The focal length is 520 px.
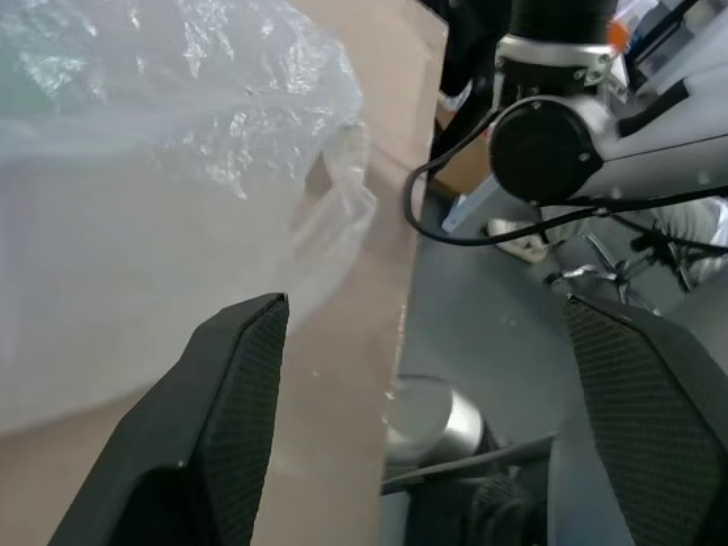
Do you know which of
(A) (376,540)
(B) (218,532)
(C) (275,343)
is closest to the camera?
(B) (218,532)

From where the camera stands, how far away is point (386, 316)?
277 millimetres

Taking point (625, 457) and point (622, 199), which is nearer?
point (625, 457)

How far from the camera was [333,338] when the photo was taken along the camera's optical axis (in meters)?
0.250

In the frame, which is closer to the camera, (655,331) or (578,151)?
(655,331)

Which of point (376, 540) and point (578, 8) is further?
point (578, 8)

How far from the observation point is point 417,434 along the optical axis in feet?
1.396

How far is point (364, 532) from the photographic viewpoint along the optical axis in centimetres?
20.4

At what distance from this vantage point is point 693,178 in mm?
278

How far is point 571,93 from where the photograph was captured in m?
0.286

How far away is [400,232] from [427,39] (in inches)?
11.09

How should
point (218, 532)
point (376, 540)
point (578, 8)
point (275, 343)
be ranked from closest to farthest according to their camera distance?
point (218, 532) < point (275, 343) < point (376, 540) < point (578, 8)

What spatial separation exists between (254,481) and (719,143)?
0.292m

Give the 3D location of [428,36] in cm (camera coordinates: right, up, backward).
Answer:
(6.5, 23.7, -51.9)

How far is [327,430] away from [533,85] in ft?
0.724

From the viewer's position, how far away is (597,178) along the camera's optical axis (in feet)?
0.975

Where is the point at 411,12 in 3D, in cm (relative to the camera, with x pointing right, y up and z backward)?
(4.9, 26.7, -53.1)

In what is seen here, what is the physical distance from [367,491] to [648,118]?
0.808ft

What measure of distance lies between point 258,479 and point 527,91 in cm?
28.1

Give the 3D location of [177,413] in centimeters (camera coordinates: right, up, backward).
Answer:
(-2.3, -1.7, -6.4)

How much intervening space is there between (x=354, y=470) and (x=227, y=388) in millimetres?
164

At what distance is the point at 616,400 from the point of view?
0.275ft

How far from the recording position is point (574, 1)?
0.918 feet
